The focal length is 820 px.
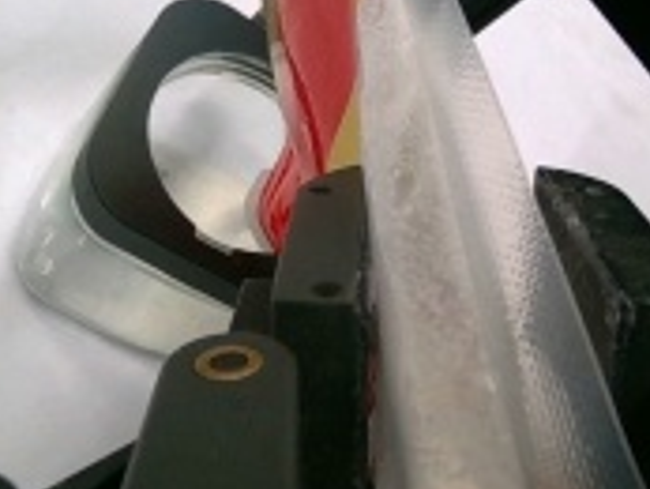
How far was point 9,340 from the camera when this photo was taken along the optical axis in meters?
0.249

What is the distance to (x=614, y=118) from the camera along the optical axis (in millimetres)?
440

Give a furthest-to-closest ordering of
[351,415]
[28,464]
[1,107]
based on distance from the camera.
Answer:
1. [1,107]
2. [28,464]
3. [351,415]

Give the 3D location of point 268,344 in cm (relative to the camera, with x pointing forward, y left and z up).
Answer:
(7.6, 0.5, -0.9)

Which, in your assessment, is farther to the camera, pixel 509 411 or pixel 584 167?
pixel 584 167

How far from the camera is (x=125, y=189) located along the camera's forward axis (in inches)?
7.66

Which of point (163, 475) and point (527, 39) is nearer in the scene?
point (163, 475)

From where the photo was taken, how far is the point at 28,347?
0.252 m

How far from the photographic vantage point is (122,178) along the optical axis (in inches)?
7.68

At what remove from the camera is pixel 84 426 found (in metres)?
0.254

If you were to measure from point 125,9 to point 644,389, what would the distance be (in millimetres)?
268

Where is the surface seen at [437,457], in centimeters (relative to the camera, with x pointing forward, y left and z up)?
(7.5, -1.0, -1.9)

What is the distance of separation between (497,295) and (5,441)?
20.0cm

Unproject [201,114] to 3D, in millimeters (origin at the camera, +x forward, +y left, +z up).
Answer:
(307, 46, 49)

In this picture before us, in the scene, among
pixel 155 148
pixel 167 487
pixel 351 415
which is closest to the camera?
pixel 167 487

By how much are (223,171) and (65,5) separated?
0.080 m

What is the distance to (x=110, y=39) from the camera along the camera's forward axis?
0.297 meters

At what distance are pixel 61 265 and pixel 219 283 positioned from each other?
0.056m

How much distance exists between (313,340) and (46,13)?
0.802 feet

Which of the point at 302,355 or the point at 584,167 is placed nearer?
the point at 302,355

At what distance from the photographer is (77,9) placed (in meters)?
0.293

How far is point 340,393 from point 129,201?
0.414 feet

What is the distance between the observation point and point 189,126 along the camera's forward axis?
304 mm
